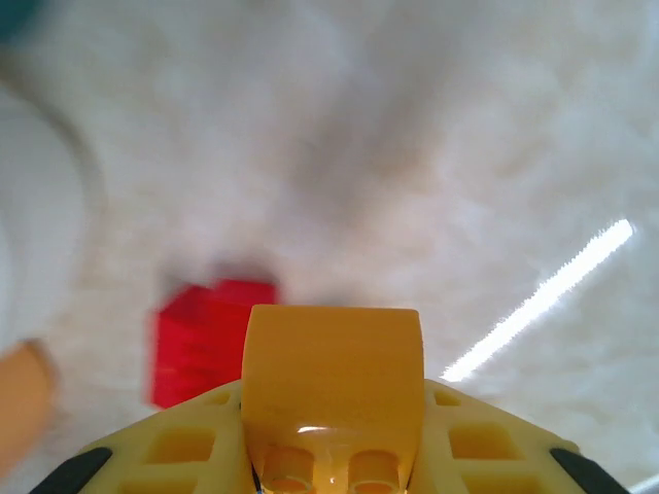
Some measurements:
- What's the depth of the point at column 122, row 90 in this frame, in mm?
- Somewhere near 185 mm.
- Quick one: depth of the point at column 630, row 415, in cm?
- I'd estimate 17.0 cm.
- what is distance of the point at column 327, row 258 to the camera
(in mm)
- 186 mm or so.
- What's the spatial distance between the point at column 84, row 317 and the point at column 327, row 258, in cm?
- My estimate is 17.4 cm.
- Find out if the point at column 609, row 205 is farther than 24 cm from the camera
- no
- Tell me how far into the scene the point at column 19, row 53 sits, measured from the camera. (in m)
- The point at column 19, row 53 sits about 0.194 m away.
